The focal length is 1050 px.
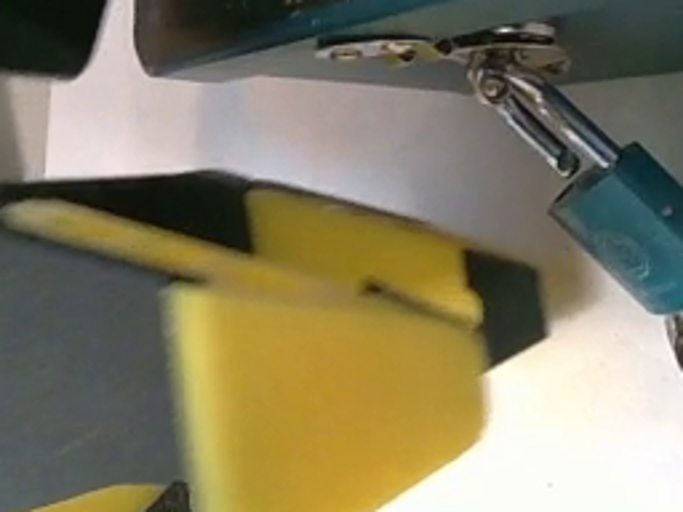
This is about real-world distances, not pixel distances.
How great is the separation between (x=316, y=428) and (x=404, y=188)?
150 mm

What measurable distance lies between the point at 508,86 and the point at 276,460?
0.068 meters

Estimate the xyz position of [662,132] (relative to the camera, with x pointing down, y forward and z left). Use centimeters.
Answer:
(-2.2, 17.9, -5.7)

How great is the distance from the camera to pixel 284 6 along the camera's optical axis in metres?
0.146

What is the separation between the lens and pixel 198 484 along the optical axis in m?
0.113

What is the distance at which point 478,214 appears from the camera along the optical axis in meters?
0.232

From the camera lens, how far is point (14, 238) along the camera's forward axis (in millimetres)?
116

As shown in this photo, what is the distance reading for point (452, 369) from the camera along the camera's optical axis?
0.127 m

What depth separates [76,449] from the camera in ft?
0.382

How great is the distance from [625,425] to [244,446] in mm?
98

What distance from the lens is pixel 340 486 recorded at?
120mm

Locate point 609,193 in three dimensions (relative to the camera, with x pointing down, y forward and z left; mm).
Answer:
(-9, 147, -39)

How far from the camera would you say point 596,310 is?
197 millimetres

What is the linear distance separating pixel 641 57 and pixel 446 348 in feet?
0.211

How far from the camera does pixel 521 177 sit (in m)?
0.218

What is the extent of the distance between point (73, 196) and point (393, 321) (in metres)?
0.085

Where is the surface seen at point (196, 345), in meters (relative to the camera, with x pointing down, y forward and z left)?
(0.009, 0.112, 0.015)

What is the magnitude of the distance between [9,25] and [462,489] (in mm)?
137
